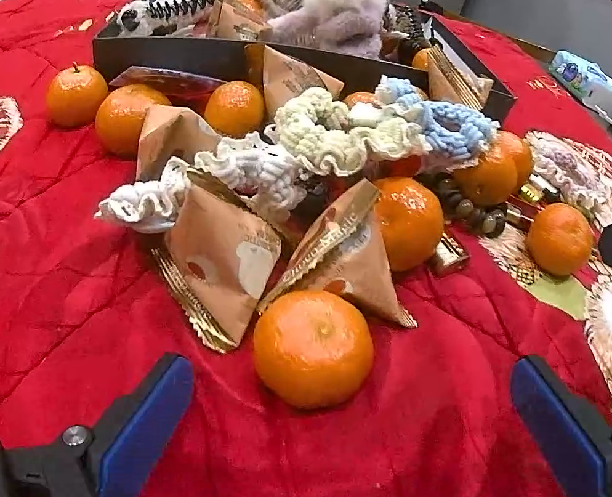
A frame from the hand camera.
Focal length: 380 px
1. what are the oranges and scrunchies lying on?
They are lying on a quilted red cloth.
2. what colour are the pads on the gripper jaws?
Blue
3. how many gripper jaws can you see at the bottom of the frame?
Two
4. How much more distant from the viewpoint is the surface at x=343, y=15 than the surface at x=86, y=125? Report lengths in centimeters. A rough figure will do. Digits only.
3
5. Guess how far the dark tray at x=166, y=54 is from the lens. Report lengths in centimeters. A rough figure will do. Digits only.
21
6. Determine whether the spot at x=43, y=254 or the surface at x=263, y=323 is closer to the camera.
surface at x=263, y=323
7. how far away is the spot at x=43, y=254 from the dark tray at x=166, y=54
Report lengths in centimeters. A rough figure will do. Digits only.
14
